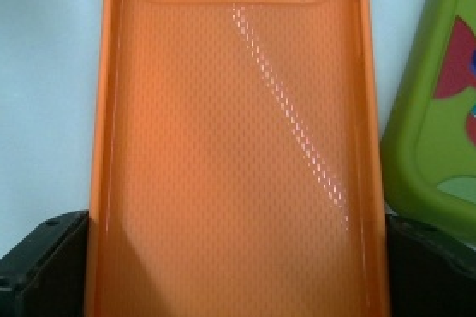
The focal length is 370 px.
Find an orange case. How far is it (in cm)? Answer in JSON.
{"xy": [235, 280], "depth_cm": 8.8}
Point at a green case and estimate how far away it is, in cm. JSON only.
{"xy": [470, 146], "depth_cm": 9.7}
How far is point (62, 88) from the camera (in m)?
0.115
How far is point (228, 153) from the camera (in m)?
0.095
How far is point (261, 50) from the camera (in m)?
0.101
